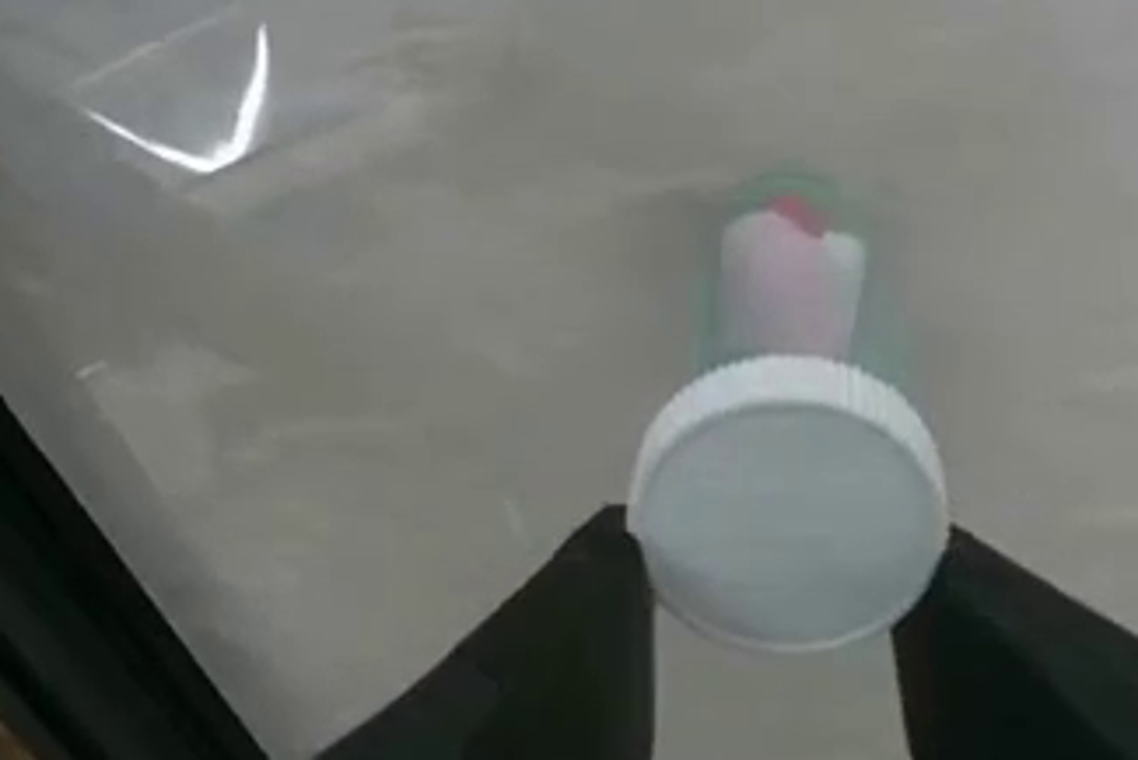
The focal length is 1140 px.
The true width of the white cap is 1.0 in.
